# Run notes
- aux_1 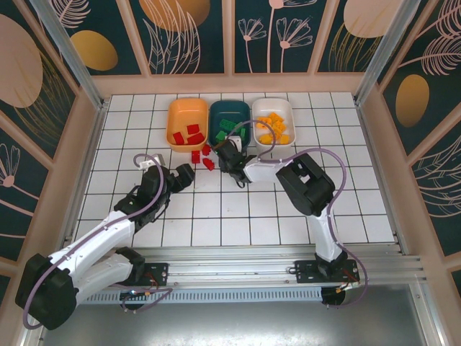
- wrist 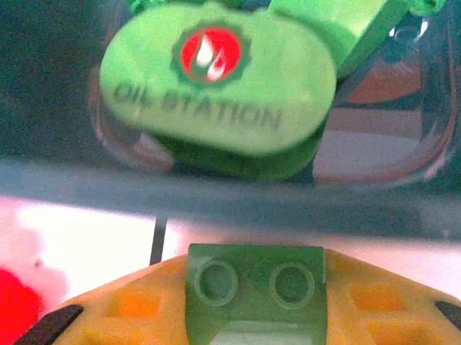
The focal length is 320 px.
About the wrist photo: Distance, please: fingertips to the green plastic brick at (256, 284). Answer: About 24 millimetres straight-line.
